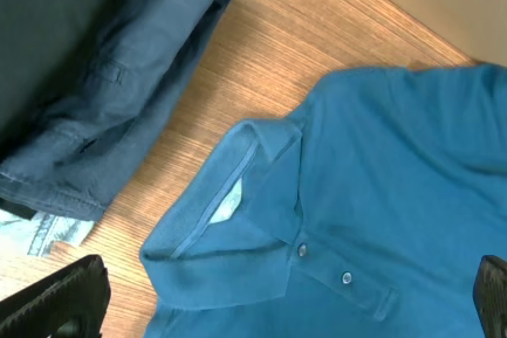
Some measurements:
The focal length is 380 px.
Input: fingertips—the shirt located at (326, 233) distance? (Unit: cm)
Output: The gap is 30.7 cm.
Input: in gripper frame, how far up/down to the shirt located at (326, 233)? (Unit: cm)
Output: It's 18.8 cm down.
